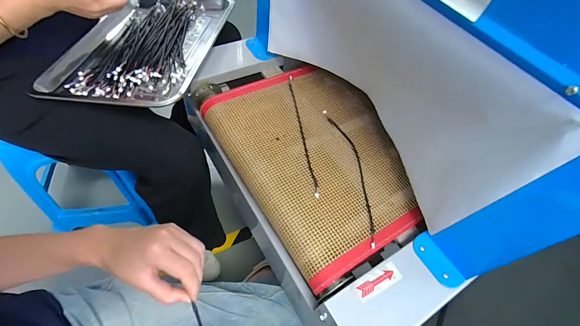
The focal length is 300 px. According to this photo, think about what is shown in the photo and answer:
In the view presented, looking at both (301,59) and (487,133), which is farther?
(301,59)

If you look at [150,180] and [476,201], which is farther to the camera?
[150,180]

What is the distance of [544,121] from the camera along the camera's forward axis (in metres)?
0.263

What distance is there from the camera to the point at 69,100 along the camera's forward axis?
51.4 centimetres

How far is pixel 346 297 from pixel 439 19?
33.8cm

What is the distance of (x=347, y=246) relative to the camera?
431mm

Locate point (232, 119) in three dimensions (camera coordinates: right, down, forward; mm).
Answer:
(-106, -80, 552)

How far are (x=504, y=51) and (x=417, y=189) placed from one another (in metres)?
0.236

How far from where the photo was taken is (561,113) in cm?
24.9

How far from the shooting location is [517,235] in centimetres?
33.4

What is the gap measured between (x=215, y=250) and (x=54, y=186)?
25.82 inches

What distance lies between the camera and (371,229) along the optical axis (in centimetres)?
45.2

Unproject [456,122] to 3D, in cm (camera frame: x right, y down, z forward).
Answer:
(20.0, -4.9, 35.7)

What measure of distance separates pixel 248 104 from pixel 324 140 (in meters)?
0.164

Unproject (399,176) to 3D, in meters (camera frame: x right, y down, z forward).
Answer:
(0.193, 0.024, 0.525)

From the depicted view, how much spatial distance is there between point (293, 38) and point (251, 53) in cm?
11.8

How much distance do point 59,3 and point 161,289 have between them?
48.8 centimetres

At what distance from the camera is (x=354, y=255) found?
0.422 metres

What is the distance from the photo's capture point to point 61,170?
3.597 feet

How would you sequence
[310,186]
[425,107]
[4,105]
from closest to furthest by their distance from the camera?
[425,107], [310,186], [4,105]

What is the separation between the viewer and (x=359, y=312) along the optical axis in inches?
14.75

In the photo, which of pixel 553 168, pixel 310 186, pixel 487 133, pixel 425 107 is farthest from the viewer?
pixel 310 186

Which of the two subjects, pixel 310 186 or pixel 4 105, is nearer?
pixel 310 186
